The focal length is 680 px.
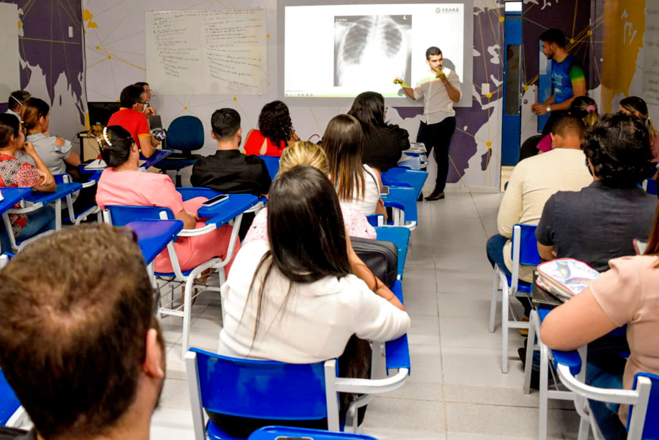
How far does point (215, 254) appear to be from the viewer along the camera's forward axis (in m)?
3.64

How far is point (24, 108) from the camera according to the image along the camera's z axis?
15.8 feet

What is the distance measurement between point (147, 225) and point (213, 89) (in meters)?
6.26

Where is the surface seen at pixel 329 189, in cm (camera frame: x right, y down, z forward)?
(0, -8, 176)

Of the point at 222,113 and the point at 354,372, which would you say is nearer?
the point at 354,372

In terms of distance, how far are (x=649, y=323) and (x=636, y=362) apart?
5.9 inches

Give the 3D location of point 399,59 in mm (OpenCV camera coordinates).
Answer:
(795, -1825, 7695)

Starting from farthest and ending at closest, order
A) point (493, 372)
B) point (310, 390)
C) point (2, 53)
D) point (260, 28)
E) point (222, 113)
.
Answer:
point (260, 28) → point (2, 53) → point (222, 113) → point (493, 372) → point (310, 390)

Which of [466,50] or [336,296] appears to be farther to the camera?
[466,50]

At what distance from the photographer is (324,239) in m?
1.73

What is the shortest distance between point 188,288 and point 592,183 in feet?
6.15

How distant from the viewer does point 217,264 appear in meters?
3.62

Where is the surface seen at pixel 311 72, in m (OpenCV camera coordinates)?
(-0.22, -1.73, 7.93)

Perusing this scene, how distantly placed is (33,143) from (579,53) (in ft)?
22.2

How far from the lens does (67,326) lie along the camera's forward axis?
0.68 metres

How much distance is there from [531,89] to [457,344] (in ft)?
21.5

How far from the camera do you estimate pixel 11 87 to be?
21.9 feet

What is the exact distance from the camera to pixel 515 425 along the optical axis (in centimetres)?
276

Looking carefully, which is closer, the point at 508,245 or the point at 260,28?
the point at 508,245

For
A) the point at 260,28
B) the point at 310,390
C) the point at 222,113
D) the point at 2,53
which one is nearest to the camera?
the point at 310,390

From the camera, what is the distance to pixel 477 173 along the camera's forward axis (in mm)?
7906

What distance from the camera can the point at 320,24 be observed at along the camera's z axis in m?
7.83

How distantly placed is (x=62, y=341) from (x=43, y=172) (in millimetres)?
3552
